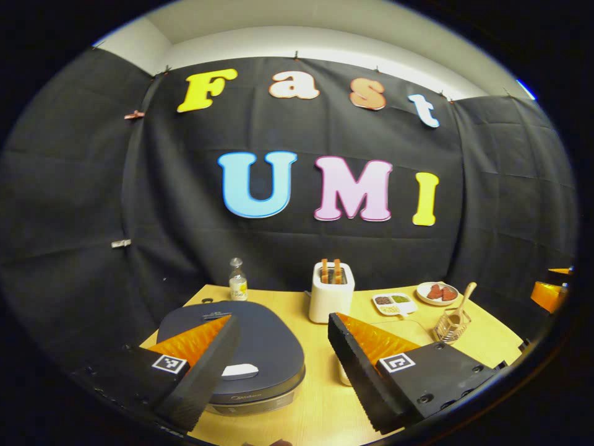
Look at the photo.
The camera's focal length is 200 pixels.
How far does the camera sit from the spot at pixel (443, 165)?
79.0 centimetres.
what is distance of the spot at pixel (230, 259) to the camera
80.3 centimetres.
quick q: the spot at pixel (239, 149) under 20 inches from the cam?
No.
